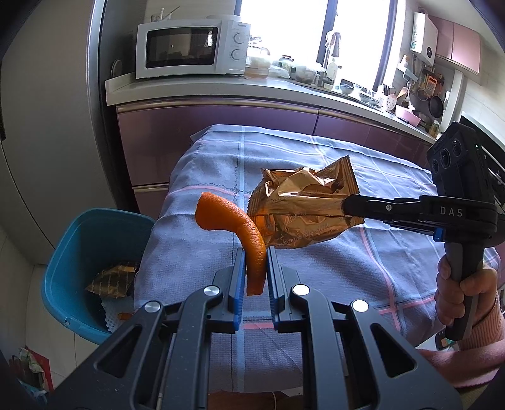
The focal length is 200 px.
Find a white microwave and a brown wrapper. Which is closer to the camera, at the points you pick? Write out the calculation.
White microwave: pixel (205, 46), depth ≈ 53.5 cm
Brown wrapper: pixel (295, 207), depth ≈ 16.2 cm
Compare the depths: 16.2 < 53.5
Answer: brown wrapper
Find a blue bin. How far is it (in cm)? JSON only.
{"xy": [102, 238], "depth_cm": 26.6}
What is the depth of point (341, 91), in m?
1.141
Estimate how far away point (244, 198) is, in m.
0.245
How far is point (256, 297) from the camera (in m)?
0.153
